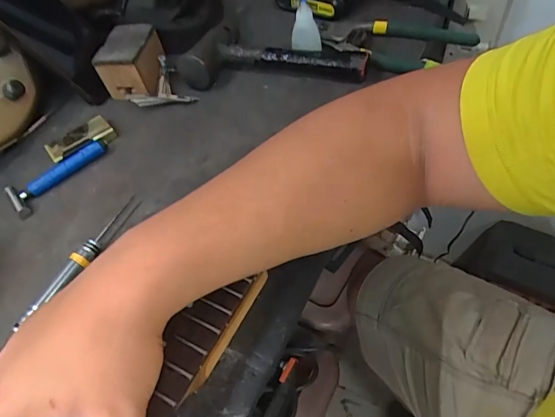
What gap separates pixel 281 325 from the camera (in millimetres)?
306

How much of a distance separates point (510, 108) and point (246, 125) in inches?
10.15

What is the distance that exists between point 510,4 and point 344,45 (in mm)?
260

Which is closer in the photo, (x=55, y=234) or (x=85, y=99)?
(x=55, y=234)

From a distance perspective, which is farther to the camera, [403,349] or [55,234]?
[403,349]

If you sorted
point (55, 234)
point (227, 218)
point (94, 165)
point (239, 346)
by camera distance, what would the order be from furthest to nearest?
point (94, 165), point (55, 234), point (239, 346), point (227, 218)

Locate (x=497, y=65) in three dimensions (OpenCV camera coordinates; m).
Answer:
(0.144, -0.093, 0.266)

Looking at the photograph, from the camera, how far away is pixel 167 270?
0.819 feet

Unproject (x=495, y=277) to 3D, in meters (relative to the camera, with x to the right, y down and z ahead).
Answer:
(0.438, 0.139, 0.816)

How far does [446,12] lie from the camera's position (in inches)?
21.37

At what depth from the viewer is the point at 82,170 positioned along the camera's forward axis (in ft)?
1.400

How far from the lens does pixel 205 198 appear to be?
27.7 cm

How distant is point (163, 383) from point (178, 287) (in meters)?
0.065

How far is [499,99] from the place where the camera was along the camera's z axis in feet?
0.846

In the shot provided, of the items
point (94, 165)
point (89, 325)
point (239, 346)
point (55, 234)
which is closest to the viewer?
point (89, 325)

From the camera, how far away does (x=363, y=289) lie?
59.0cm

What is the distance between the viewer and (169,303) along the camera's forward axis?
0.253 m

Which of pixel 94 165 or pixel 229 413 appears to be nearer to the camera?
pixel 229 413

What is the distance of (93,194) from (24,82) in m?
0.176

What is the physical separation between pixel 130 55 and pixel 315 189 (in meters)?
0.302

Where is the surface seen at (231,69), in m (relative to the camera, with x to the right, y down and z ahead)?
(-0.056, -0.169, 0.496)

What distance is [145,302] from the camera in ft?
0.797

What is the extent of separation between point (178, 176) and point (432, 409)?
1.305 ft
